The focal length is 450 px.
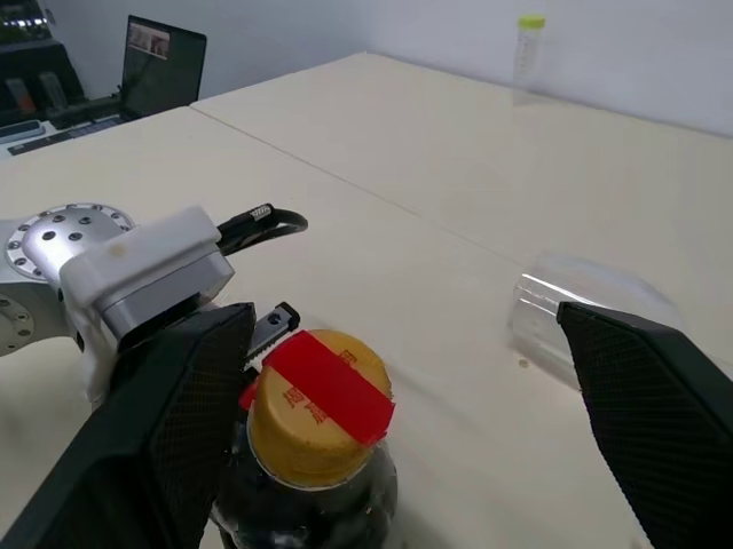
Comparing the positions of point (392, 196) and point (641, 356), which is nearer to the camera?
point (641, 356)

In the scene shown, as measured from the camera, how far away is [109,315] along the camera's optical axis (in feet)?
0.44

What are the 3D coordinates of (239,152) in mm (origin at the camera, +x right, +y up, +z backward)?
(-148, 148, -572)

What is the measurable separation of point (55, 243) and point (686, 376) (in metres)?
0.24

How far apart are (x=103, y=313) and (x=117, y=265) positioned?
0.01 metres

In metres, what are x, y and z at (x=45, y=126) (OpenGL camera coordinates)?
(-0.705, 0.326, -1.023)

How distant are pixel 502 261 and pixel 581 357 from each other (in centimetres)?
30.6

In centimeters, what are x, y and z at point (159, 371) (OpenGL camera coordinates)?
(-2.9, -1.5, -6.7)

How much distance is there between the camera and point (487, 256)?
39.4 cm

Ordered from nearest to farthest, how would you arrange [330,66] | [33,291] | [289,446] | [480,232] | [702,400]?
[702,400] < [289,446] < [33,291] < [480,232] < [330,66]

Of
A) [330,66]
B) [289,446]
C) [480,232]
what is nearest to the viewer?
[289,446]

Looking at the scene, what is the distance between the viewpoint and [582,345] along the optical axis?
9.2 centimetres

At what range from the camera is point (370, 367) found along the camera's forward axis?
0.335 ft

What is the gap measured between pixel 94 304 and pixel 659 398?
139 mm

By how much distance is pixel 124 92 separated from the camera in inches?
41.37

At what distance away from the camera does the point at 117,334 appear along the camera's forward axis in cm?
13.5

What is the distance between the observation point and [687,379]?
0.212 ft

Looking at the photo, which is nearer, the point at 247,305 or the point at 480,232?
the point at 247,305

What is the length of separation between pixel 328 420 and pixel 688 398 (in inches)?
2.45

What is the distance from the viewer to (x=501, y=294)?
0.36 metres

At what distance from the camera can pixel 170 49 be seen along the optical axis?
92.5cm

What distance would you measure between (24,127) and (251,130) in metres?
0.70

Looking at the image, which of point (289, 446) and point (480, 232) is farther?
point (480, 232)
